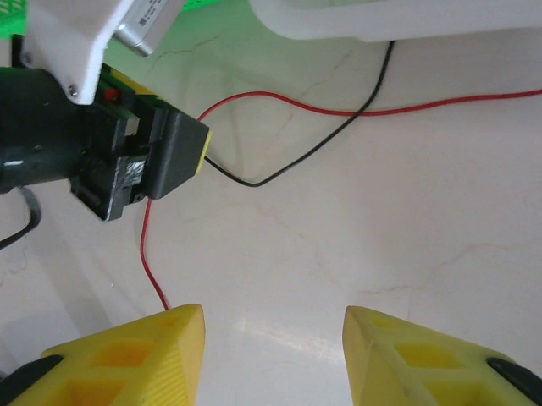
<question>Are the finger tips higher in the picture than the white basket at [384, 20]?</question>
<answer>No.</answer>
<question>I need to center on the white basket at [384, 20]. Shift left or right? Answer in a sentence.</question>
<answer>I'd say right.</answer>
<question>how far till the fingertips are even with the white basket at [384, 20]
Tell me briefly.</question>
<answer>99 mm in the pointing direction.</answer>
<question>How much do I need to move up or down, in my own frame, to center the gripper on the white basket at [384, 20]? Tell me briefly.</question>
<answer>Just 79 mm up.</answer>
